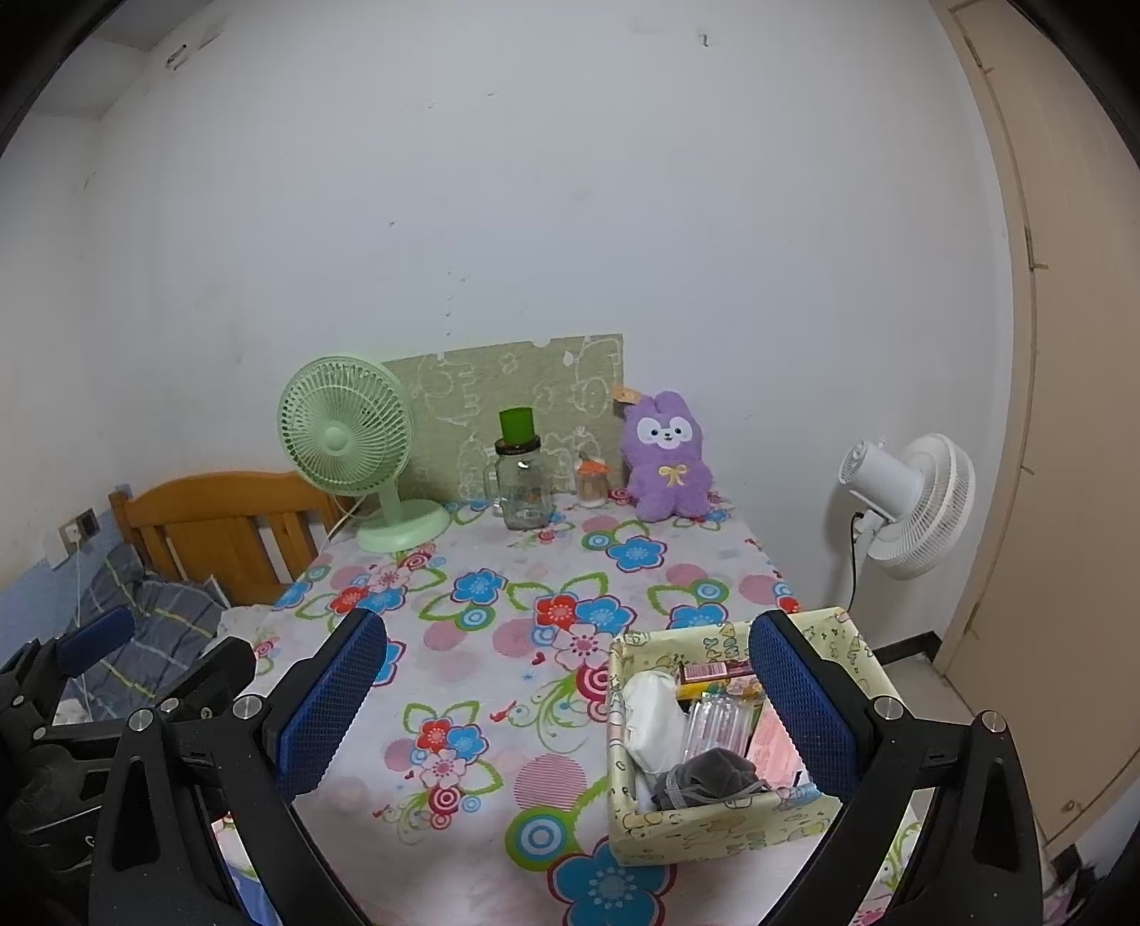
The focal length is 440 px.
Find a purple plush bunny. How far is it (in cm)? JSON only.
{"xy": [667, 460], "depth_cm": 67.0}
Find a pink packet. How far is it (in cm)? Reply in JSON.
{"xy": [774, 741], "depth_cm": 24.3}
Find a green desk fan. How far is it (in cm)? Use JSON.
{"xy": [357, 449], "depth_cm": 56.2}
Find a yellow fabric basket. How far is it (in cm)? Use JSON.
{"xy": [713, 827], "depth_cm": 17.3}
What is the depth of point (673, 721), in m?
0.260
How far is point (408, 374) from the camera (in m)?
0.744
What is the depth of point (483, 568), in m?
0.599
